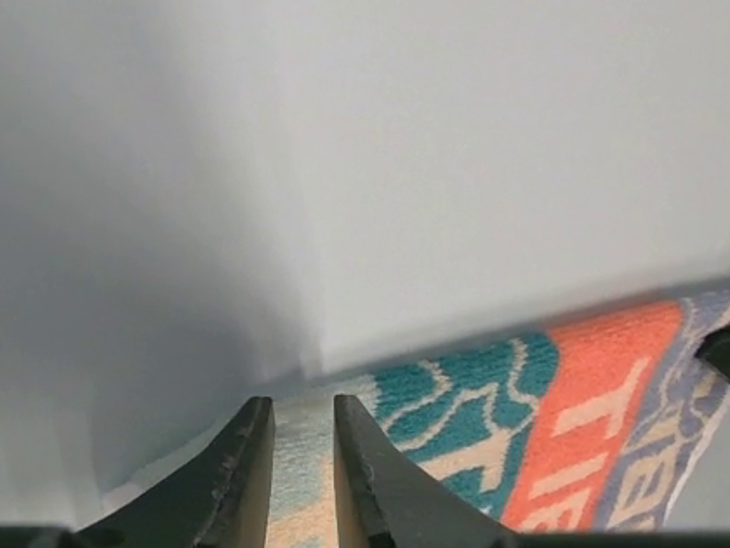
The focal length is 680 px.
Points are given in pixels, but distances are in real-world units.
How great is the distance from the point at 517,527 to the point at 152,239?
0.180 metres

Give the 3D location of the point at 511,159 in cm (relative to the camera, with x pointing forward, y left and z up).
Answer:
(16.5, -3.4, 2.6)

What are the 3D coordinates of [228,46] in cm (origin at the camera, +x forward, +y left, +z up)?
(11.1, 2.2, 3.7)

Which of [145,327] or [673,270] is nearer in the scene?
[145,327]

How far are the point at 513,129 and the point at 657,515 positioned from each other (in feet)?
0.782

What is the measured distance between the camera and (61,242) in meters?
0.106

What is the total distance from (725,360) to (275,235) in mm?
206

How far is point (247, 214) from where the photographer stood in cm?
12.6

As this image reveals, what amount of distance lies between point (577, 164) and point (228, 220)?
0.325 feet

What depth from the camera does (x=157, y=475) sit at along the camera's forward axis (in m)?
0.135

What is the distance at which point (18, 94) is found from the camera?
9.4 cm

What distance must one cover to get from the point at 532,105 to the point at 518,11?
0.022 meters

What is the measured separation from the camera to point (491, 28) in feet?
0.475

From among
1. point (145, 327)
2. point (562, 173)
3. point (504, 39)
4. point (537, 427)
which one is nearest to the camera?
point (145, 327)

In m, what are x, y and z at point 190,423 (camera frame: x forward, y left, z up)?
(0.137, 0.037, -0.031)

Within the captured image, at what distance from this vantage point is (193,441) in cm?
13.9

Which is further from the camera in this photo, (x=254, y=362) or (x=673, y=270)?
(x=673, y=270)

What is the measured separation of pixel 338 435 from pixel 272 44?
2.69 inches

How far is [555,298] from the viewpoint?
0.659 feet

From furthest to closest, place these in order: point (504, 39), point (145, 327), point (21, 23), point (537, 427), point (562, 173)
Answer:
point (537, 427) > point (562, 173) > point (504, 39) > point (145, 327) > point (21, 23)

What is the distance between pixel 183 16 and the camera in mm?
105

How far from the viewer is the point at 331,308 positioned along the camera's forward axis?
0.149 metres
